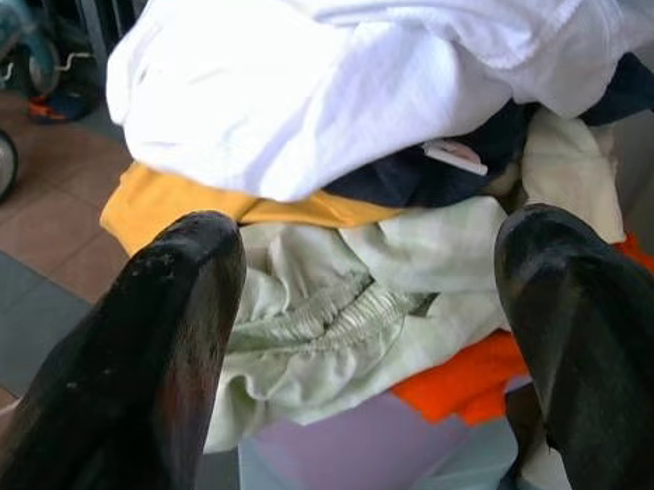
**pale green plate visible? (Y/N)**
N

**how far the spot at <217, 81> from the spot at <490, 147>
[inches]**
5.2 in

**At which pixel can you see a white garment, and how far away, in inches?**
<346, 41>, 9.1 in

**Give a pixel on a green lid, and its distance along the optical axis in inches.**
No green lid visible

